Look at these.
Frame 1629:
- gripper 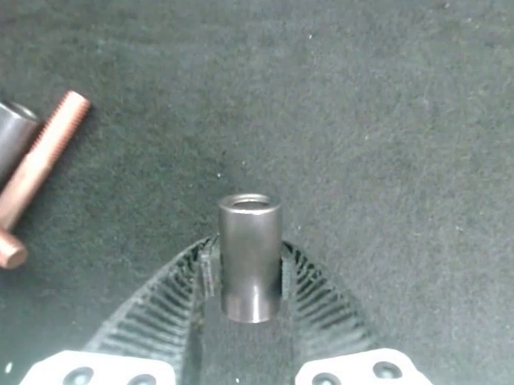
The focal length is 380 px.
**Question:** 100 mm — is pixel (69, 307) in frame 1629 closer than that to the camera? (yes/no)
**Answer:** no

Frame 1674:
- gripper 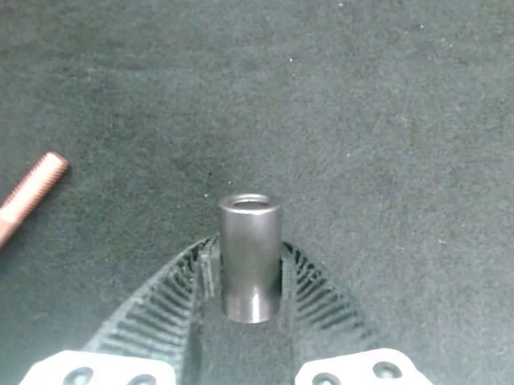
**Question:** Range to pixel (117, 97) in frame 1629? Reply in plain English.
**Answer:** Approximately 162 mm.

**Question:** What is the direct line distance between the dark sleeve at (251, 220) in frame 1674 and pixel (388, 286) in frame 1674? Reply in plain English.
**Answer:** I get 77 mm.

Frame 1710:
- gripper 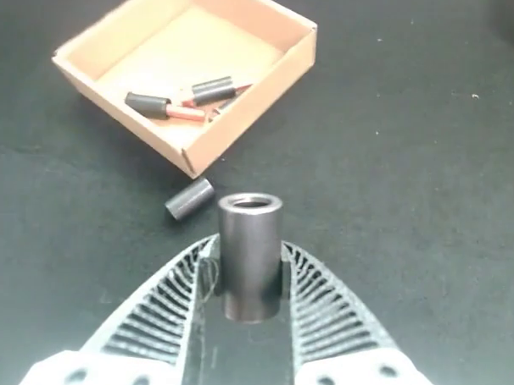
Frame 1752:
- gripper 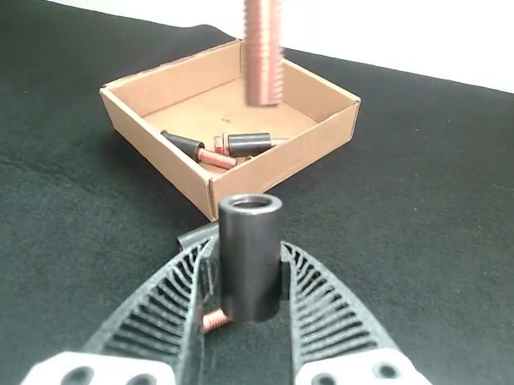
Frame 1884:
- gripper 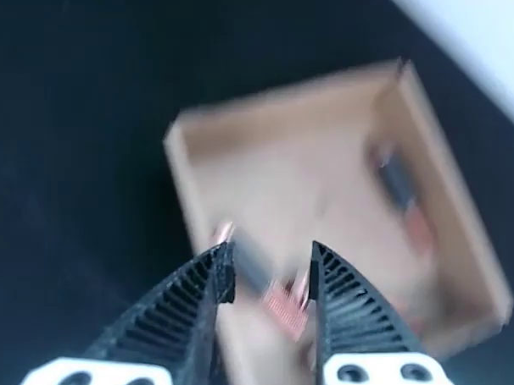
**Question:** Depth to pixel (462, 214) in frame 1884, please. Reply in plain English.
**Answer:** 247 mm from the camera.

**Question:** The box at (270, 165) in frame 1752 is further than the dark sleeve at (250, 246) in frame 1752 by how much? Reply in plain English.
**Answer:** It's 174 mm deeper.

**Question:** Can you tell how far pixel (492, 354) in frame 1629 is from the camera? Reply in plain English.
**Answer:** 150 mm from the camera.

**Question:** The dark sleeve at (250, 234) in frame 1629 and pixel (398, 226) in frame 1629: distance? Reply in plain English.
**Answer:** It comes to 72 mm.

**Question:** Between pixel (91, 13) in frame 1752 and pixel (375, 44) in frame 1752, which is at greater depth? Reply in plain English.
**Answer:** The more distant is pixel (91, 13) in frame 1752.

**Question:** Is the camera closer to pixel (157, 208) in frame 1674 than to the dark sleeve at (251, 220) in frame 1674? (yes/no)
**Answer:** no

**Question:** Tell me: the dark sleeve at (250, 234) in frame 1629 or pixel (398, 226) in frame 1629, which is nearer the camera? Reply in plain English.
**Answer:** The dark sleeve at (250, 234) in frame 1629 is nearer.

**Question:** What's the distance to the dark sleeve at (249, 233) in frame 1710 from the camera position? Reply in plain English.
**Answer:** 110 mm from the camera.

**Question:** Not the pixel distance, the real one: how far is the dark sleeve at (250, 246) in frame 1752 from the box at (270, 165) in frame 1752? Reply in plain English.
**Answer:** Somewhere around 178 mm.

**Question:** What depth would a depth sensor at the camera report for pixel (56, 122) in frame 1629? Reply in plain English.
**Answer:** Approximately 153 mm.

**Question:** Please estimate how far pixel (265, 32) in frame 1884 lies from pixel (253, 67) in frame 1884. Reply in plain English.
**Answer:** approx 34 mm

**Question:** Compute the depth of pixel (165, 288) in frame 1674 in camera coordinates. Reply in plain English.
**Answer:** Around 100 mm.

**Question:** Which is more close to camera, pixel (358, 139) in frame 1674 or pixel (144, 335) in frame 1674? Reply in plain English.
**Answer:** Pixel (144, 335) in frame 1674, it seems.

